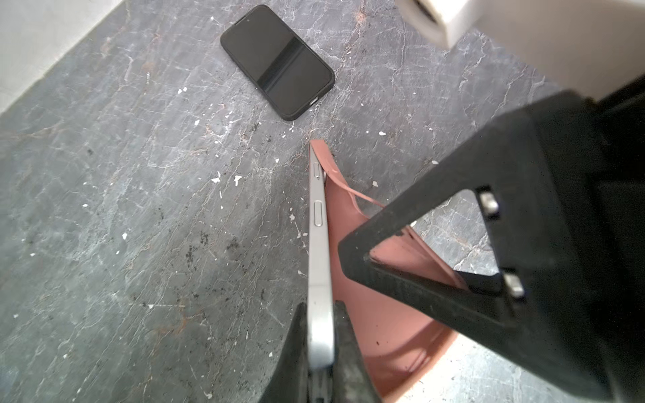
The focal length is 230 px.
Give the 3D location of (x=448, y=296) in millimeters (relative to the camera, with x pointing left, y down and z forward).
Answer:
(-43, 33, 76)

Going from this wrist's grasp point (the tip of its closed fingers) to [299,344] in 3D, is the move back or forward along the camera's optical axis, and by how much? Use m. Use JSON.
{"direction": "back", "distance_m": 0.023}

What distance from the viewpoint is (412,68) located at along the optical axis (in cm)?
24.4

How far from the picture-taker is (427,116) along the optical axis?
227 mm

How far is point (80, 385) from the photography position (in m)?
0.206

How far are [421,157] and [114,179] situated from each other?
13.38 inches

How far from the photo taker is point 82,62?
0.324 meters

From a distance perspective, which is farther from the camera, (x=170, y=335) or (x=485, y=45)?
(x=485, y=45)

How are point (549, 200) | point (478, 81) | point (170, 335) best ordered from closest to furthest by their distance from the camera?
point (549, 200)
point (170, 335)
point (478, 81)

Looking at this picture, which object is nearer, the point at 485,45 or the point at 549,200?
the point at 549,200

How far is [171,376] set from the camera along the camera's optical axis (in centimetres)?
19.7

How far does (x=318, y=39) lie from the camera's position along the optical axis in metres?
0.275

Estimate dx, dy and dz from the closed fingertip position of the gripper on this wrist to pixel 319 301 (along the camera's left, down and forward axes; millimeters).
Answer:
(0, -18, -22)

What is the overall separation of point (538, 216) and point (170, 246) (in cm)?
27.5

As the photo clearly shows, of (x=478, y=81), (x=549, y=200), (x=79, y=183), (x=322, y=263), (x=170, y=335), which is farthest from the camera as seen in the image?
(x=79, y=183)

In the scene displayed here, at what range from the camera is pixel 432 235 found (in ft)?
0.646

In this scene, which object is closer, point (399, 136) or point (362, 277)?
point (362, 277)

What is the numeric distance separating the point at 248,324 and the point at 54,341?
0.652 feet

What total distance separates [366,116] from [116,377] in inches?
12.95

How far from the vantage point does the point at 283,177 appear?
23.2 cm

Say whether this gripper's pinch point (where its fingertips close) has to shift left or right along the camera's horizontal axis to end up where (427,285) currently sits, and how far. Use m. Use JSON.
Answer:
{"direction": "right", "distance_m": 0.039}

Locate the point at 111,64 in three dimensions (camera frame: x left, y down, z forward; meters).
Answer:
(0.294, -0.165, 0.314)

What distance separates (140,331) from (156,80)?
27.5 centimetres

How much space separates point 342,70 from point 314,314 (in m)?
0.251

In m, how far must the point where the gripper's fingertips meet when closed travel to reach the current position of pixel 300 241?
0.120

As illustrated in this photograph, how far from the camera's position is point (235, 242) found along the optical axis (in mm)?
221

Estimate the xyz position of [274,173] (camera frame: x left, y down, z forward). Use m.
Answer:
(0.049, -0.018, 0.235)
